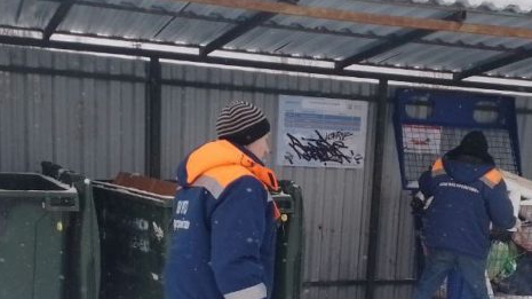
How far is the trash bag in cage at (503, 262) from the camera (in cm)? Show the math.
Endpoints: (500, 240), (500, 279)
Actual size ≈ 32.9 cm
Size in pixels = 279 − 240 = 39 px
Focal length ≈ 610 px
Distance from the camera = focal length × actual size ÷ size in pixels = 610 × 32.9 ÷ 39 = 514.6 cm
